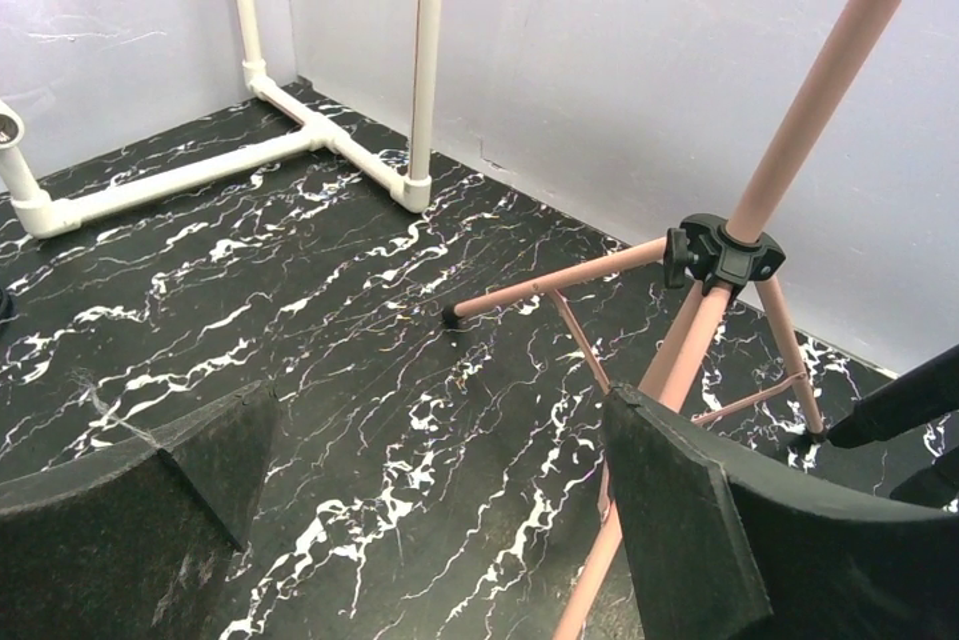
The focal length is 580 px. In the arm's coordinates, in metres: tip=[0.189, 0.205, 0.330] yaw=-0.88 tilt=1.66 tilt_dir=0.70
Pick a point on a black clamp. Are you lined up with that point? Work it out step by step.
Black clamp: pixel (710, 256)
Going straight down, the gripper lands: below the picture
Offset right in the picture: about 0.156 m
Offset up in the picture: about 0.164 m
Picture right, in the arm's axes = (cos(yaw), sin(yaw)) = (cos(-0.88), sin(-0.88)) = (0.637, -0.771)
Picture up, in the arm's axes = (-sin(yaw), cos(yaw)) = (0.771, 0.637)
Move = offset right * picture right + offset up * picture up = 0.156 * (0.637, -0.771) + 0.164 * (0.771, 0.637) = (0.226, -0.016) m
Goal = tip + move = (0.189, 0.205) + (0.226, -0.016) = (0.415, 0.189) m
Distance to move = sqrt(0.226^2 + (-0.016)^2) = 0.227 m
Lined up (within 0.02 m)? 0.227 >= 0.02, so no
